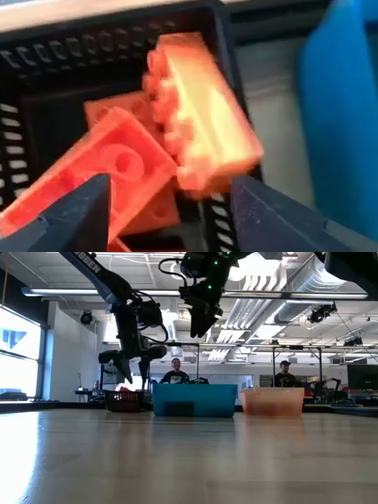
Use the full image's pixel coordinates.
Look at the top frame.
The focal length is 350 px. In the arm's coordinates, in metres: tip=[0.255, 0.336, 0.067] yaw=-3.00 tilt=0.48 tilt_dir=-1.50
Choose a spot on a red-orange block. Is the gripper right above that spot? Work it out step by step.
Red-orange block: at (202, 112)
Where the gripper would land: (168, 188)
Gap right in the image ~ 0.012 m
Gap up in the image ~ 0.029 m
Image right, in the arm's axes = (cos(yaw), sin(yaw)) = (cos(-3.00), sin(-3.00)) = (-0.990, -0.141)
Image up, in the arm's axes = (-sin(yaw), cos(yaw)) = (0.141, -0.990)
Move = gap right * image right + gap up * image up = 0.012 * (-0.990, -0.141) + 0.029 * (0.141, -0.990) = (-0.008, -0.030) m
Target = tip + move = (0.255, 0.336) + (-0.008, -0.030) = (0.247, 0.306) m
Distance to move = sqrt((-0.008)**2 + (-0.030)**2) = 0.031 m
Lined up (within 0.02 m)? 0.031 >= 0.02, so no
